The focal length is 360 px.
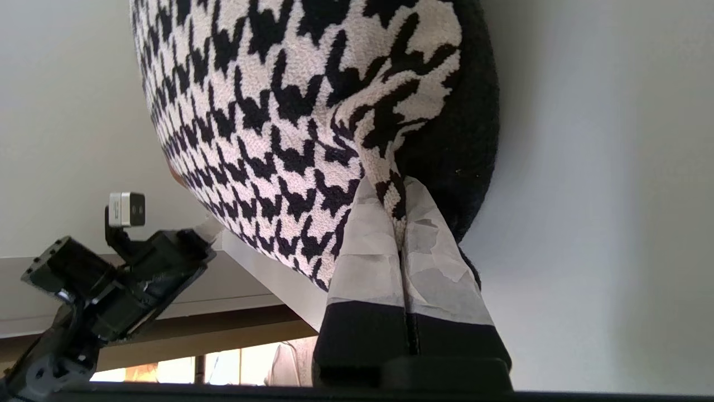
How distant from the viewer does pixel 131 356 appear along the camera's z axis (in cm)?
70.1
